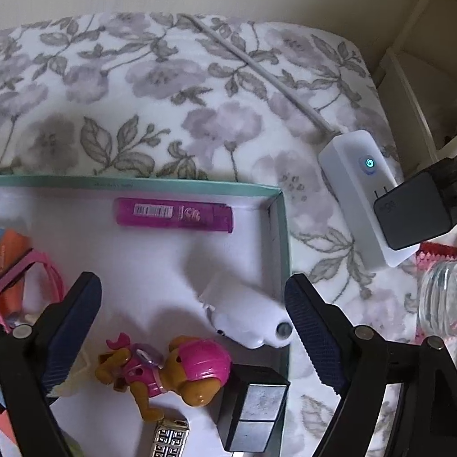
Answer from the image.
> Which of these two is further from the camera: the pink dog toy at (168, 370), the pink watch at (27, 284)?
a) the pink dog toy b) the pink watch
b
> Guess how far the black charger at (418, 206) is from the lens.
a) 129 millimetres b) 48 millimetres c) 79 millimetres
a
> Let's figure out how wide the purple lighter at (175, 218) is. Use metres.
0.019 metres
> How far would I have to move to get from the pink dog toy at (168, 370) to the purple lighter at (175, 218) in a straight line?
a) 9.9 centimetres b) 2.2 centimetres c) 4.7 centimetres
a
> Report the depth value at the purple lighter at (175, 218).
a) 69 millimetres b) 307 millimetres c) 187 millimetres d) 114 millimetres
c
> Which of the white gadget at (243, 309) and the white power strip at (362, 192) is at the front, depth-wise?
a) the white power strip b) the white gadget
b
